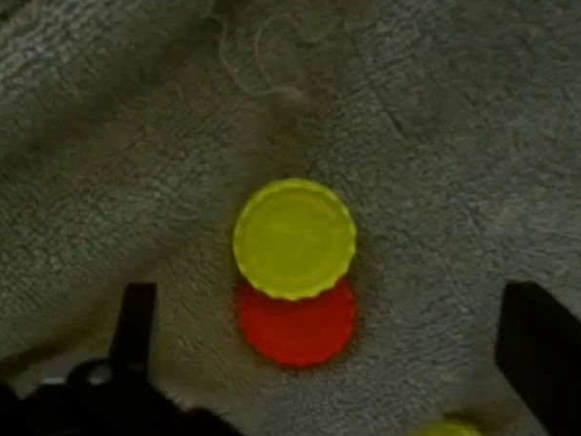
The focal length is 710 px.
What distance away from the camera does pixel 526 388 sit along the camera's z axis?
15.6 centimetres

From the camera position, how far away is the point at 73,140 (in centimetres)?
15.9

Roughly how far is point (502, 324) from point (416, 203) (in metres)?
0.04

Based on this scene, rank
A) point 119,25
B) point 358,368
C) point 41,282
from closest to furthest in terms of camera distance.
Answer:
point 119,25 < point 41,282 < point 358,368

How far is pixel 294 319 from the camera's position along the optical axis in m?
0.18

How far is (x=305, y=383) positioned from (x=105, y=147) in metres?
0.08

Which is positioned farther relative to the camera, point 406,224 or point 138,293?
point 406,224

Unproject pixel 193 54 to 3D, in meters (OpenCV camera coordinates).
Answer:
(-0.022, -0.037, 0.158)

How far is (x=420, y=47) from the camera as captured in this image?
16.4 centimetres

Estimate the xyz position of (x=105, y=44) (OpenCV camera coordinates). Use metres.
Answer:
(-0.039, -0.036, 0.146)

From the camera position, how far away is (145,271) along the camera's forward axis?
0.18 m

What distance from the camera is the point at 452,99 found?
0.17m

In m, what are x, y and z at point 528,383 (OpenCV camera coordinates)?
(0.049, 0.034, 0.154)

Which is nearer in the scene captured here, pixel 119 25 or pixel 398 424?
pixel 119 25

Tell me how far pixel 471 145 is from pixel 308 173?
0.04 meters

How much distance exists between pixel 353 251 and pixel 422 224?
2.0cm

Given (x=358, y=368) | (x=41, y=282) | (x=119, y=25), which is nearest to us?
(x=119, y=25)

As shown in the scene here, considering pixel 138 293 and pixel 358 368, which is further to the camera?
pixel 358 368

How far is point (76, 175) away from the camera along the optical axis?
6.37 inches

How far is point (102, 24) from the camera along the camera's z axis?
143mm

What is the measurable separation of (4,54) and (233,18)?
50mm

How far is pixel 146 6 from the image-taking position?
14.4 cm

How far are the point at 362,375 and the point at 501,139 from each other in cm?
6.9
